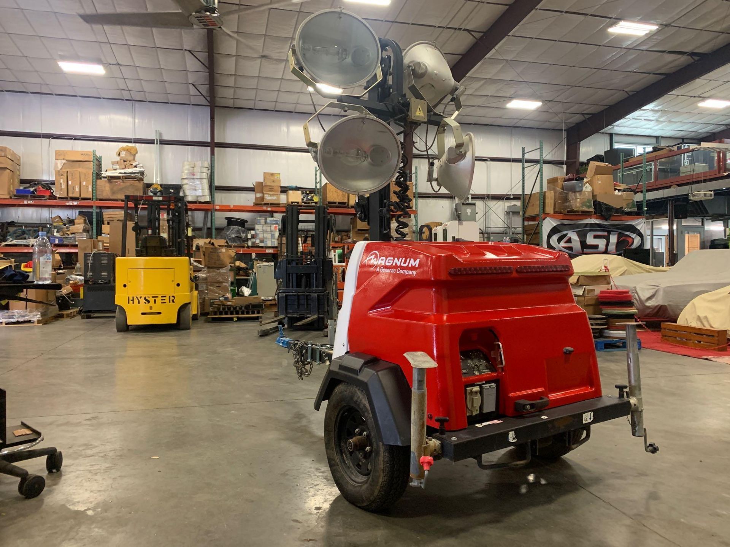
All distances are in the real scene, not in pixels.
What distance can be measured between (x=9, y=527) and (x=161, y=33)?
11.1 meters

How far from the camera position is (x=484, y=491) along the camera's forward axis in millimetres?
2447

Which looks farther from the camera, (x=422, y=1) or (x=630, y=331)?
(x=422, y=1)

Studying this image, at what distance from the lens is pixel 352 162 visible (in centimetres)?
292

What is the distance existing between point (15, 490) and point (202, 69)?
1217cm

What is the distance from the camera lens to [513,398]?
2117 mm

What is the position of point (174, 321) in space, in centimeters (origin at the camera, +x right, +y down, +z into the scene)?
(-329, 82, 807)

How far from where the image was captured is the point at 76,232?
12.3 metres

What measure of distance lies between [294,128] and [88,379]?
12.1 meters

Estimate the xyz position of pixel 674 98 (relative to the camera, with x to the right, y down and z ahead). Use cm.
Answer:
(976, -552, 1476)

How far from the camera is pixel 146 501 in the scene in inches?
91.8

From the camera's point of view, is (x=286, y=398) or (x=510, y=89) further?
(x=510, y=89)

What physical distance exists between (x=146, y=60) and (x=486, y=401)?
509 inches

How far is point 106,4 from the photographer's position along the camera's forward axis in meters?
9.33

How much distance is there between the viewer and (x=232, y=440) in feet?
10.3

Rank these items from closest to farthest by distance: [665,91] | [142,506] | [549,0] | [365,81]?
[142,506], [365,81], [549,0], [665,91]

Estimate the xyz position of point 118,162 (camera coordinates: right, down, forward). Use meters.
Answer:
(-6.87, -3.08, 13.01)

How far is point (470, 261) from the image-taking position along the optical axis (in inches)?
83.6

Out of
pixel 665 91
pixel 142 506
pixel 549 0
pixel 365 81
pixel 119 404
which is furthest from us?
pixel 665 91

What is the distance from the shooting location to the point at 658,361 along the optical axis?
570 centimetres

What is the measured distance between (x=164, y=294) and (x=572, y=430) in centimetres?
719

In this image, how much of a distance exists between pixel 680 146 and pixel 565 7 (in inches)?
330

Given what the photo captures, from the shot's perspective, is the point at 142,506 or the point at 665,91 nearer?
the point at 142,506
